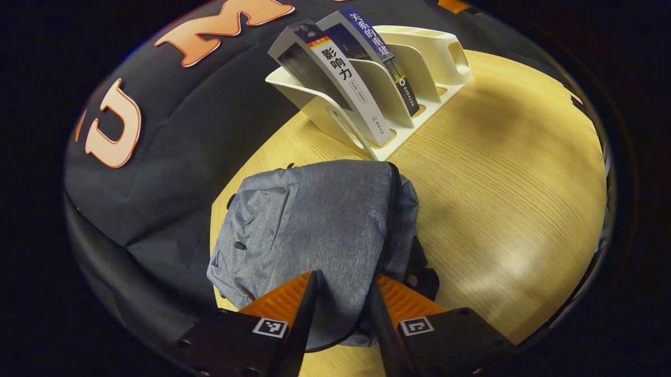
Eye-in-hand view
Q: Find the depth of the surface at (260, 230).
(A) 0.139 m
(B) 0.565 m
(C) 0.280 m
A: (C) 0.280 m
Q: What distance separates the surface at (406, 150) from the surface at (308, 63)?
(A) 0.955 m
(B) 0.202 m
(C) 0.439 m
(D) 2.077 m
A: (B) 0.202 m
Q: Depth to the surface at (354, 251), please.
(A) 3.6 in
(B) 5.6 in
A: (B) 5.6 in
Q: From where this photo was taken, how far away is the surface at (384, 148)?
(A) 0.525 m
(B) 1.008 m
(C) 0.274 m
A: (C) 0.274 m
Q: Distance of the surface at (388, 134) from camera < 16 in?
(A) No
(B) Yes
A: (B) Yes
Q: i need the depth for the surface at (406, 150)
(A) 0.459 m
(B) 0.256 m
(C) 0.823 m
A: (B) 0.256 m
